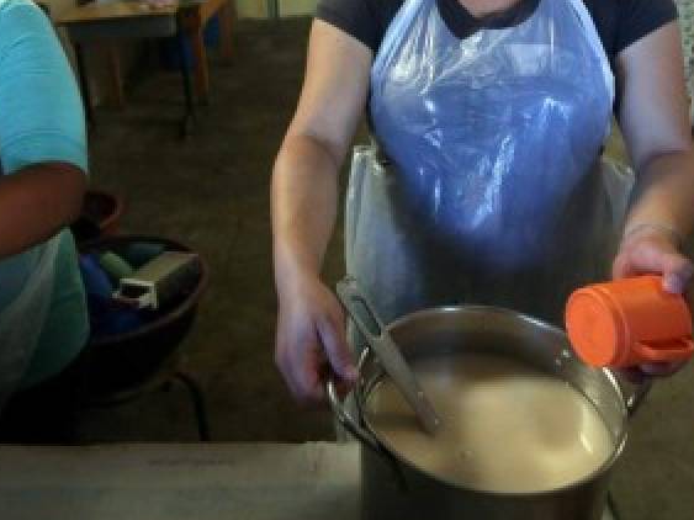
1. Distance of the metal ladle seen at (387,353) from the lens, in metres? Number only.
0.811
